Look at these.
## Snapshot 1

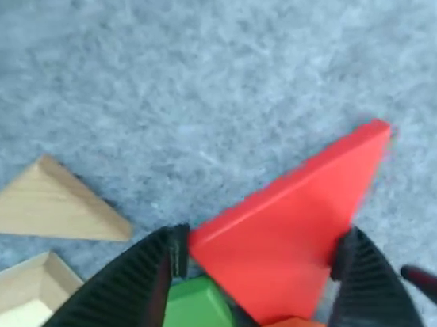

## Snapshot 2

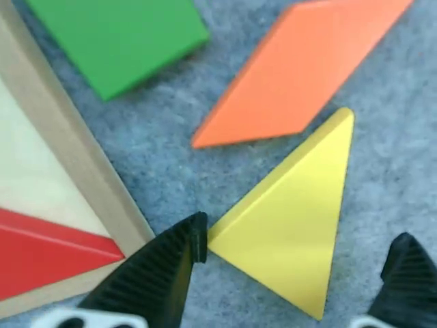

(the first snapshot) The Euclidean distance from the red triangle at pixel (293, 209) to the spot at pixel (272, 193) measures 0.8 centimetres.
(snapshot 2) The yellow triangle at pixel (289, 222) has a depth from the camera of 11.0 centimetres.
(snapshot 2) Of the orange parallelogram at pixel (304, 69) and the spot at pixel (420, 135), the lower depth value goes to the orange parallelogram at pixel (304, 69).
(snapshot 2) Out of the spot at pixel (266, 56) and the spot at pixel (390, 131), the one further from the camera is the spot at pixel (390, 131).
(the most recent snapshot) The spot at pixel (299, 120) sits 9.1 centimetres from the camera.
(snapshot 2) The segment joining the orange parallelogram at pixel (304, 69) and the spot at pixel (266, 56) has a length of 1.1 centimetres.
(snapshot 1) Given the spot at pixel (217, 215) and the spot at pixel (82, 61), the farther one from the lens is the spot at pixel (217, 215).
